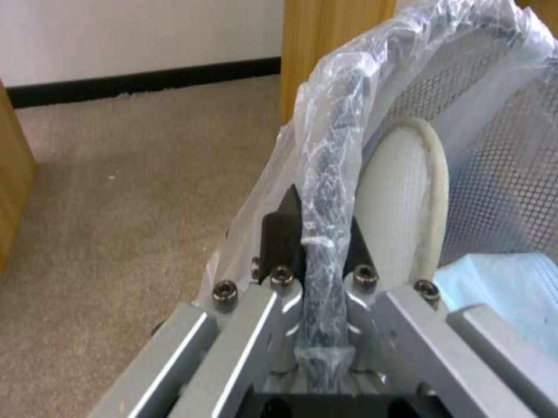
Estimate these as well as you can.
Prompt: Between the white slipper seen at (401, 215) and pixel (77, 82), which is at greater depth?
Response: That would be pixel (77, 82).

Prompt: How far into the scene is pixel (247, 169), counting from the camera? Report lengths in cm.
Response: It's 67.2 cm away.

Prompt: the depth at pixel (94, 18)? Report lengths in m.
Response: Estimated at 0.775 m.

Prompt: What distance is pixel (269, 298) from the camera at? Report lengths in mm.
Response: Its depth is about 86 mm.

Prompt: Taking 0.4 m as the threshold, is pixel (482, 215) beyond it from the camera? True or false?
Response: False

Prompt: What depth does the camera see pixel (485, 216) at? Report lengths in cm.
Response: 19.8 cm, roughly.

